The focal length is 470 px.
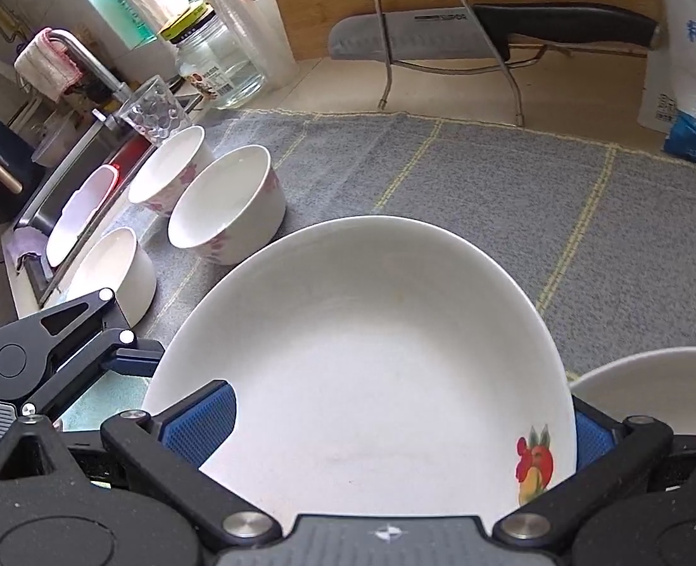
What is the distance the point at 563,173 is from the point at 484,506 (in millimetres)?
224

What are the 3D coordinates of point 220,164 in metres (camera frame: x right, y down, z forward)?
(-0.114, -0.104, 0.402)

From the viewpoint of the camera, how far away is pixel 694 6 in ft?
0.606

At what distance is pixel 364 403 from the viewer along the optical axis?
0.518 feet

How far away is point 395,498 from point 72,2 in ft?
3.804

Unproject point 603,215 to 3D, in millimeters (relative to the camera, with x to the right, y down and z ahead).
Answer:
(145, -38, 240)

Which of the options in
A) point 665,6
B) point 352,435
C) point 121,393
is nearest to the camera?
point 352,435

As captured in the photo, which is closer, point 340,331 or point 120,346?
point 340,331

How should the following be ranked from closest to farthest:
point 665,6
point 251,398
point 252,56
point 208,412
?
point 208,412, point 251,398, point 665,6, point 252,56

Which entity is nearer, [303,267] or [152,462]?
[152,462]

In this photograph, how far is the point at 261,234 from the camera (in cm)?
35.9

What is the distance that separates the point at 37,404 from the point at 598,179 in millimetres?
319

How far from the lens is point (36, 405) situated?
165 millimetres

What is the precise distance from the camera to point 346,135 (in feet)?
1.338

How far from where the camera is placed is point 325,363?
0.562 feet

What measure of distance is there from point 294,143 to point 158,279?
0.186 meters

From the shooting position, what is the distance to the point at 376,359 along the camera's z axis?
16.2cm

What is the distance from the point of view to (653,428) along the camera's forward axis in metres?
0.077

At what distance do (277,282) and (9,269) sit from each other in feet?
3.038

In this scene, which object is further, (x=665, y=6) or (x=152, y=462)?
(x=665, y=6)

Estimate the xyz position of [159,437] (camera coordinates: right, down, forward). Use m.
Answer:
(-0.042, 0.034, 0.096)

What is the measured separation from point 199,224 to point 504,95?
27.8cm

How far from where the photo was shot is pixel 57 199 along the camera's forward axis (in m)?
1.034
